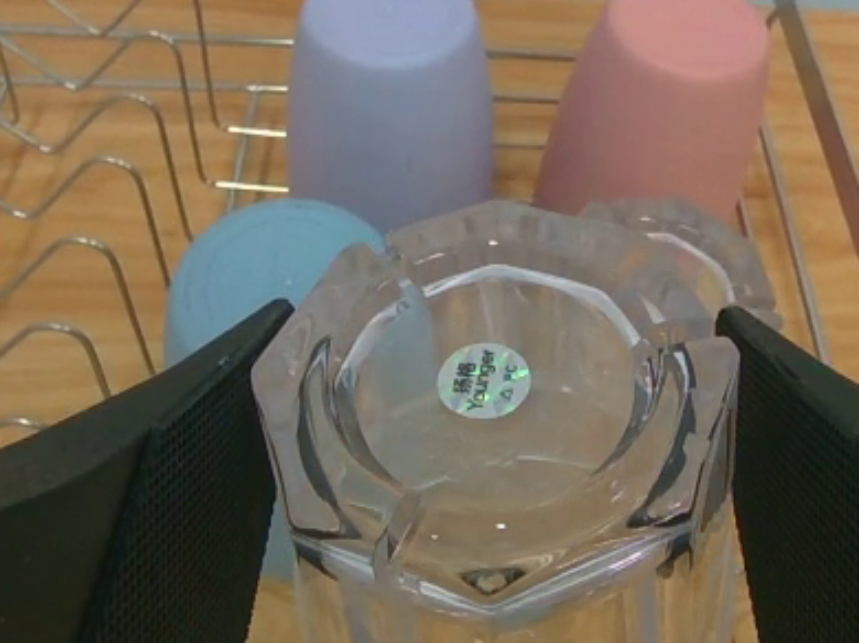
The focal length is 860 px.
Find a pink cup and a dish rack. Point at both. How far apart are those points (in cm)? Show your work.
Pink cup: pixel (666, 93), depth ≈ 25.8 cm
Dish rack: pixel (20, 133), depth ≈ 38.4 cm
Offset in the image plane ≈ 26.7 cm
Depth offset = 38.4 - 25.8 = 12.6 cm
Straight-line distance = √(offset in the image plane² + depth offset²) = √(26.7² + 12.6²) = 29.5 cm
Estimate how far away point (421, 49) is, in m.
0.249
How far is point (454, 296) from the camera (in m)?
0.129
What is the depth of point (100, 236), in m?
0.358
